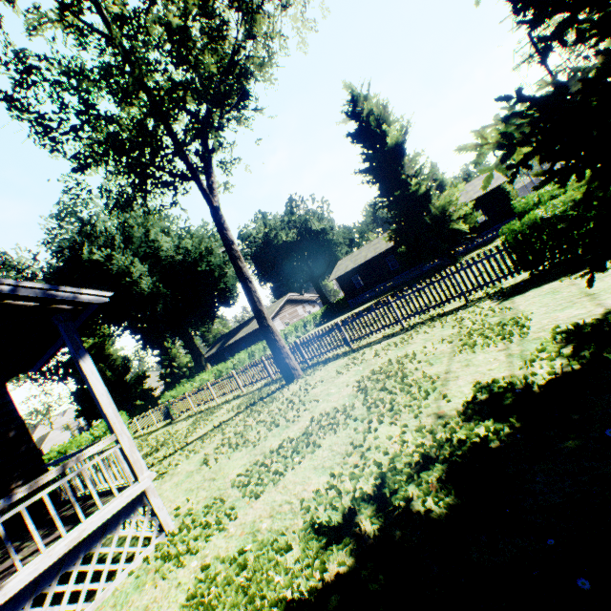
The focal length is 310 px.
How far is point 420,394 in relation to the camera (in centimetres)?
568

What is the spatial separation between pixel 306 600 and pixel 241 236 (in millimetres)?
64002

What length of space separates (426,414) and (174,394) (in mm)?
20632

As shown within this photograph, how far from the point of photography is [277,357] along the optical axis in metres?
13.1

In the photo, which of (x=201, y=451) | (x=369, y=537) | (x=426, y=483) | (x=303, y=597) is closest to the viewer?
(x=303, y=597)

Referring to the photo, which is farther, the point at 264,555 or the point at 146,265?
the point at 146,265

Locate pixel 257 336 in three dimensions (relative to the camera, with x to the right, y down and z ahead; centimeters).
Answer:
(-664, 427, 4206)

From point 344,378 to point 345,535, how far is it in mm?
6212

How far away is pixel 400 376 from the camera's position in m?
7.04

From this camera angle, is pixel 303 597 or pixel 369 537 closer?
pixel 303 597

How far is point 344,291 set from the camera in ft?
133

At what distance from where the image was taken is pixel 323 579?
2.92 meters

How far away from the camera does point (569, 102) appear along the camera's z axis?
3.75 m

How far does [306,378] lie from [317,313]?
1121 inches

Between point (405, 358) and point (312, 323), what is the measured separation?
31.0 meters

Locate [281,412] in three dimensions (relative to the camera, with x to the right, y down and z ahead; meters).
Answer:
(-0.73, 3.23, 9.19)

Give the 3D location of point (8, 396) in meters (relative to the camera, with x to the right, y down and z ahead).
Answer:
(-8.08, 2.48, 8.30)

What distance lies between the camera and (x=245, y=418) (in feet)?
36.4

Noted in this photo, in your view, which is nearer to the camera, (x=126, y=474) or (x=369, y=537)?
(x=369, y=537)

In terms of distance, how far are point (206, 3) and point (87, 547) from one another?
17028 millimetres

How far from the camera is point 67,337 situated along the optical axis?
18.3 ft

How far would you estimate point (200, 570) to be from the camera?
4016 mm

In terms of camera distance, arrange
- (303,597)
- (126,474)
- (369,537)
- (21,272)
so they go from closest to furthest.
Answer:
(303,597) < (369,537) < (126,474) < (21,272)
